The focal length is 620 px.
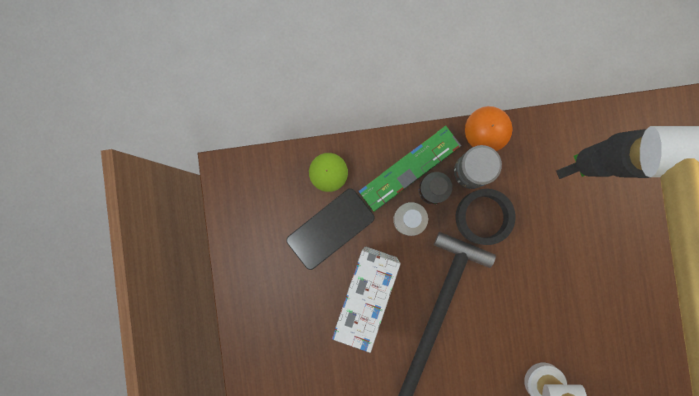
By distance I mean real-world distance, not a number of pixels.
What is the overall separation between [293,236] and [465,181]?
331 mm

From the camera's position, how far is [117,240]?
3.542ft

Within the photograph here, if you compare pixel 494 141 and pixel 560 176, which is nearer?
pixel 560 176

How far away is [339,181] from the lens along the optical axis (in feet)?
3.648

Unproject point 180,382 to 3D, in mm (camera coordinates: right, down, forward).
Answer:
(-347, 379, 1276)

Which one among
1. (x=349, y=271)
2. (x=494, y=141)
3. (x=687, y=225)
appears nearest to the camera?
(x=687, y=225)

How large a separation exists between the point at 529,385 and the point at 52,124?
5.333ft

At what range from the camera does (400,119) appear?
1905 millimetres

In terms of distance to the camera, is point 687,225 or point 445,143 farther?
point 445,143

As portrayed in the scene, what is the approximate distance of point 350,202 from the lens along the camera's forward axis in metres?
1.155

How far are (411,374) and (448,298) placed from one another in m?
0.152

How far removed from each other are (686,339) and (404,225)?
1.721 feet

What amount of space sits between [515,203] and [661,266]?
0.937 feet

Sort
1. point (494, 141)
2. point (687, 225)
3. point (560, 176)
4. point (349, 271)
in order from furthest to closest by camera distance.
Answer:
point (349, 271) > point (494, 141) > point (560, 176) > point (687, 225)

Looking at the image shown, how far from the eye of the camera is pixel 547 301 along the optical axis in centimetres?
113.6

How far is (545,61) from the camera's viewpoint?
6.207 ft

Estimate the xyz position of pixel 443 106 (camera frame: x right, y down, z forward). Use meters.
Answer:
(0.289, -0.279, 1.901)

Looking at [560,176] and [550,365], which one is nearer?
[560,176]

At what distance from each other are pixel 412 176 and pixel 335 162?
0.462ft

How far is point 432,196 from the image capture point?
3.485 feet

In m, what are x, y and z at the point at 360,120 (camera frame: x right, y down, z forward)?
(0.034, -0.237, 1.911)

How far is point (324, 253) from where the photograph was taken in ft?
3.782

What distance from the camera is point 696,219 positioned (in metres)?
0.588
